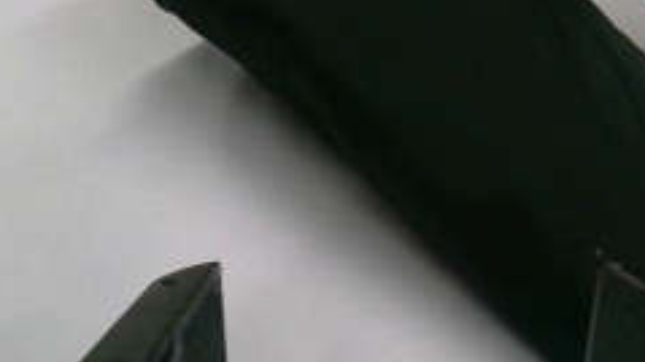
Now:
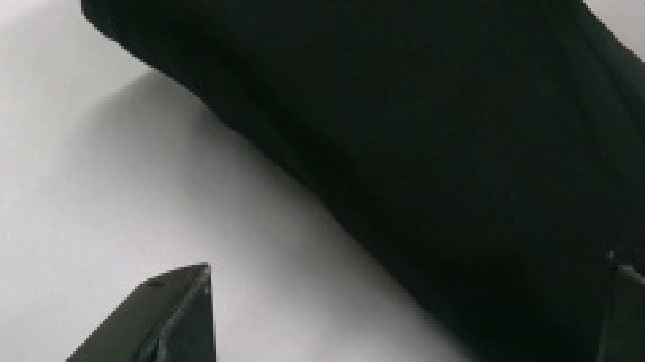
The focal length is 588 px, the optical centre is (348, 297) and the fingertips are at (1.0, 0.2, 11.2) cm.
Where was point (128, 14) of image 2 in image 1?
out of view
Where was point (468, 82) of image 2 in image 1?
[479, 54]
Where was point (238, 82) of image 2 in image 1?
[280, 48]
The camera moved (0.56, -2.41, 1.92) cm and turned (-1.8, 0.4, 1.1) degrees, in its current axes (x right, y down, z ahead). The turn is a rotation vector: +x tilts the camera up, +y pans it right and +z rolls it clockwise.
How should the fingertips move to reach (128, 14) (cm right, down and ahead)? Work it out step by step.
Match in image 1: out of view, so can't triangulate
Depth by eye ≈ 16.2 cm
Right of the camera = (x - centre x) * depth / focal length = (128 - 348) * 16.2 / 588 = -6.1 cm
Down from the camera = (y - centre y) * depth / focal length = (14 - 297) * 16.2 / 588 = -7.8 cm
From the fingertips = (right, down, depth) - fingertips = (-6.1, -7.8, 16.2) - (1.0, 0.2, 11.2) = (-7.1, -8.0, 5.0) cm
Would the fingertips close on that exact spot? no
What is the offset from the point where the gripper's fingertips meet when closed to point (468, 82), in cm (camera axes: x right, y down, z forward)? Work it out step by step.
Match in image 1: (479, 54)
Lens distortion: small
With the camera's turn undone = (479, 54) rotated by (1.8, -0.4, -1.1) degrees = (472, 30)
Shift in y = 30 - 82 = -52 px
Pixels from centre = 30 - 297 = -267 px
Depth = (focal length * move down - pixels from centre * move ahead) / shift = (588 * (-2.41) - (-267) * 1.92) / (-52) = (-1417.08 - (-512.64)) / (-52) = -904.44 / (-52) = 17.4 cm
Right of the camera = (x - centre x) * depth / focal length = (468 - 348) * 17.4 / 588 = 3.6 cm
Down from the camera = (y - centre y) * depth / focal length = (82 - 297) * 17.4 / 588 = -6.4 cm
From the fingertips = (right, down, depth) - fingertips = (3.6, -6.4, 17.4) - (1.0, 0.2, 11.2) = (2.6, -6.6, 6.2) cm
Would the fingertips close on that exact spot? no
